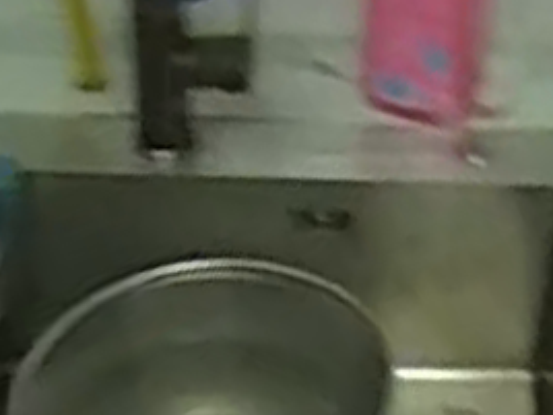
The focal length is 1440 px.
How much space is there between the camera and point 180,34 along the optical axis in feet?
3.34

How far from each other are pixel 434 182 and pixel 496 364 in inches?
7.05

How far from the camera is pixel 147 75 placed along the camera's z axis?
1.09m

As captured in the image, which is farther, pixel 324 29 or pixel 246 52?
pixel 324 29

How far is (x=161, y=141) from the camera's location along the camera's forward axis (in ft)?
3.68

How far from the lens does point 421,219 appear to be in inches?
43.83

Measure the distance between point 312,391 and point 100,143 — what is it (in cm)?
25.6

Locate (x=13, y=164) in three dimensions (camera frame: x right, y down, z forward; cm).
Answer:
(-19.6, -3.3, 112.1)

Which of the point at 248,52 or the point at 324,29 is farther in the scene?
the point at 324,29

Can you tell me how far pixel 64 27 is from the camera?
116.9 centimetres

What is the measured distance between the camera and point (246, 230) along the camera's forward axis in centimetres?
111.6

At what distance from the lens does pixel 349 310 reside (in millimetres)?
1133

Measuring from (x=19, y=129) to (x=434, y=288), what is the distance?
34.1cm

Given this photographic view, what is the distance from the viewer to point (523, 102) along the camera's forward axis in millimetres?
1153

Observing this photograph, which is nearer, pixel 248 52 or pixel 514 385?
pixel 248 52

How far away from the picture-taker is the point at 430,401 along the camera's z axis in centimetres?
114.5

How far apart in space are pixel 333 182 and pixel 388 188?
4.6 cm

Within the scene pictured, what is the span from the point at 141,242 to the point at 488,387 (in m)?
0.31

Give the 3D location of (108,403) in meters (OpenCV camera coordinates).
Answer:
(-0.118, 0.139, 1.058)

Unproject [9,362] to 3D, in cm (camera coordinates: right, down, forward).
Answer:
(-18.8, 11.0, 106.5)

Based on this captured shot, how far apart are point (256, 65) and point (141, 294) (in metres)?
0.19
